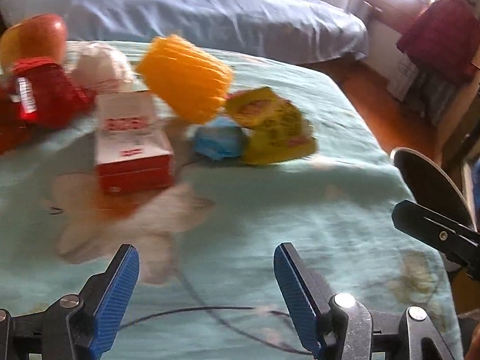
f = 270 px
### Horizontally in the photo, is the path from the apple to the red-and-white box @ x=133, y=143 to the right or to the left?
Right

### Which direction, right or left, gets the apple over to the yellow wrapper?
Right

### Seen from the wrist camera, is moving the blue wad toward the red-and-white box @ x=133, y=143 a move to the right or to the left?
Left

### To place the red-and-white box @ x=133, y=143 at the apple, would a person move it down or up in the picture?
Up

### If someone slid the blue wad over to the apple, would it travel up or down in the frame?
Up

